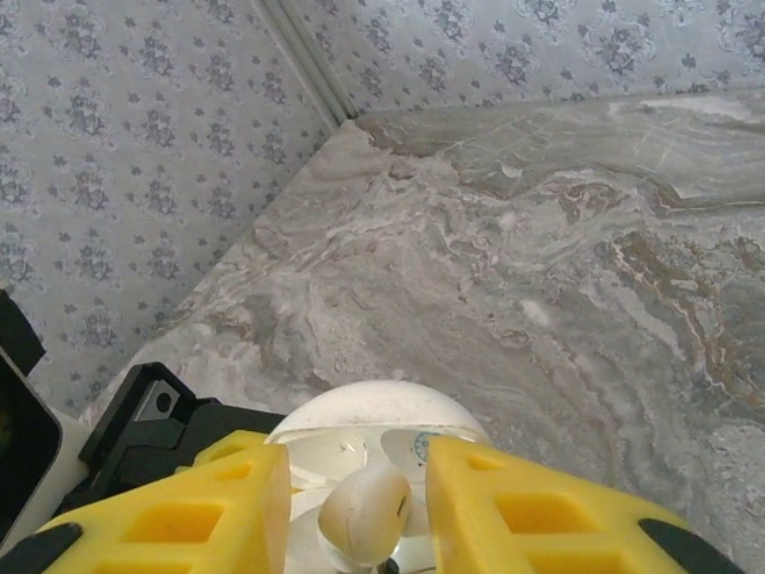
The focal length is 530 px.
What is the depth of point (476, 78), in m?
0.637
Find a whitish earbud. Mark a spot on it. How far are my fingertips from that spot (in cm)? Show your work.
Where the fingertips would meet: pixel (359, 467), depth ≈ 9.3 cm
Whitish earbud: pixel (366, 510), depth ≈ 8.3 cm
Ahead = object depth - fingertip depth = 8.3 - 9.3 = -1.0 cm
Right of the fingertips ≈ 0.1 cm
Down from the fingertips ≈ 0.3 cm
Distance = sqrt(ahead^2 + right^2 + down^2) = sqrt((-1.0)^2 + 0.1^2 + 0.3^2) = 1.0 cm
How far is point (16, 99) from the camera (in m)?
0.567
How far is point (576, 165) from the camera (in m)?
0.478
